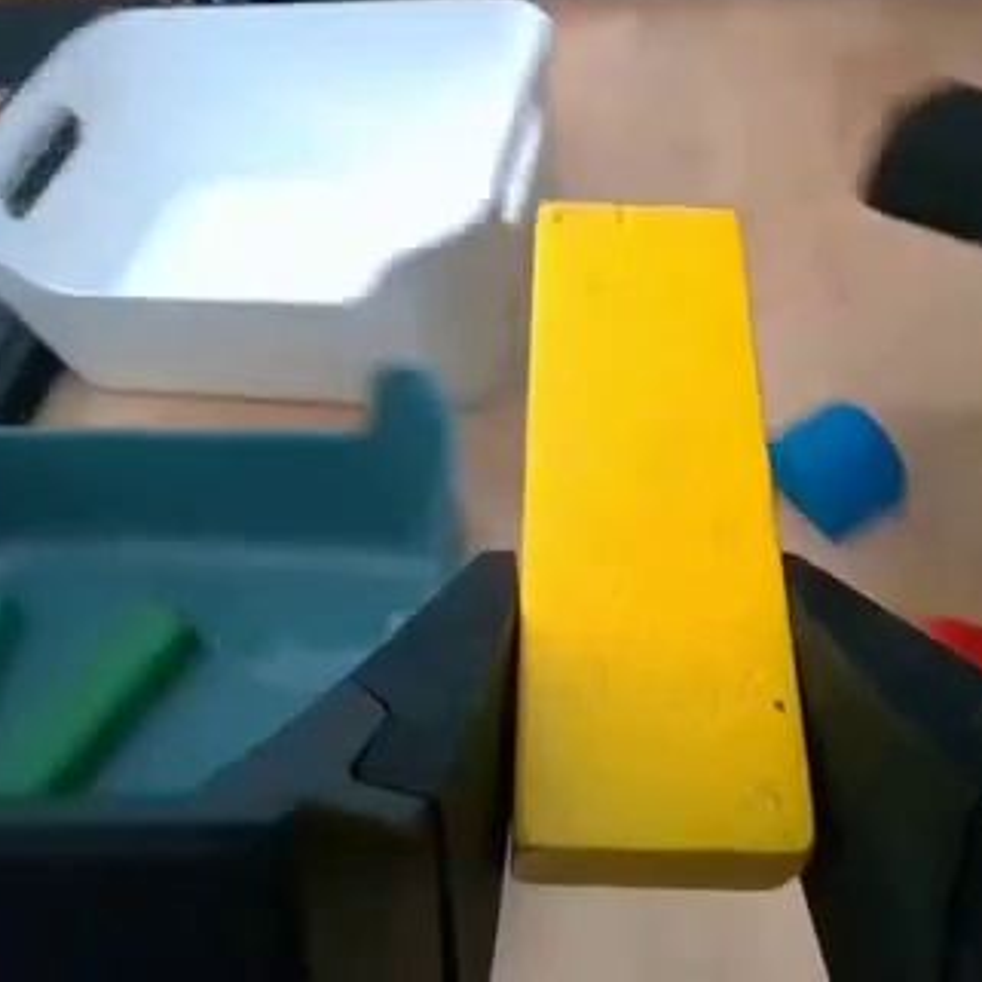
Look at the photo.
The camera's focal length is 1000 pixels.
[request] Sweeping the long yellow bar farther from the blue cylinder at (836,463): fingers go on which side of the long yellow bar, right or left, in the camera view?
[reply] Right
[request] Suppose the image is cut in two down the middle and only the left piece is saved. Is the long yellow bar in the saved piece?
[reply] No
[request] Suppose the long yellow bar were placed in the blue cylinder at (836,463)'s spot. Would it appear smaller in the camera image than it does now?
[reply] Yes
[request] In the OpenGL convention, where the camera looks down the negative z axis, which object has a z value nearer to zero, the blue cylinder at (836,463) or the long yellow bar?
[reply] The long yellow bar
